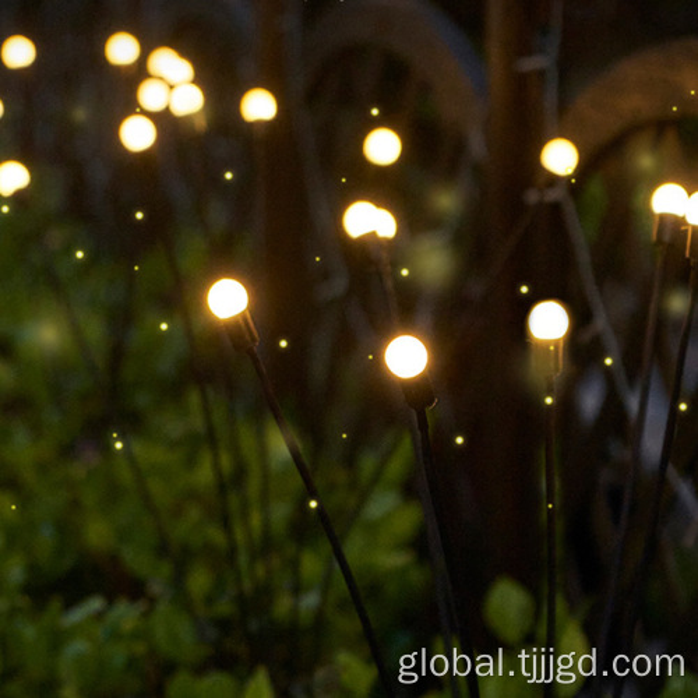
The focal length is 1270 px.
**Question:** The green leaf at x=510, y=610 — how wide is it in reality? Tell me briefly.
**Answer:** Around 33 millimetres, I'd say.

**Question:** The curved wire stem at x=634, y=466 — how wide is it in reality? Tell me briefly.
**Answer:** Around 5 millimetres, I'd say.

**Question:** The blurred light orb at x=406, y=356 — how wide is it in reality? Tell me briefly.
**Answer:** Around 19 millimetres, I'd say.

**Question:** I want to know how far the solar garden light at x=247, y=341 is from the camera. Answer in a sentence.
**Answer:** I'd say 595 millimetres.

